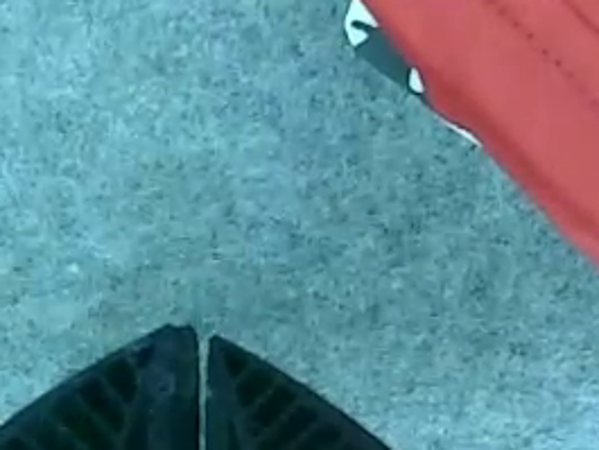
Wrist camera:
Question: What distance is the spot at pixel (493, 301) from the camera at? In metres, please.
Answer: 0.227 metres

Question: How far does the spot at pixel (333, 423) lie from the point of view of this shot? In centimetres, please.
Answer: 11.3 centimetres

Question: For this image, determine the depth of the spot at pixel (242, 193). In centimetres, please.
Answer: 21.5 centimetres

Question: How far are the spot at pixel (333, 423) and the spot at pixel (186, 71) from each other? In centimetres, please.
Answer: 10.7 centimetres

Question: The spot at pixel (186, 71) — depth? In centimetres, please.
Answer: 20.3 centimetres

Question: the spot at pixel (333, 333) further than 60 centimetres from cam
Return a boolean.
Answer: False

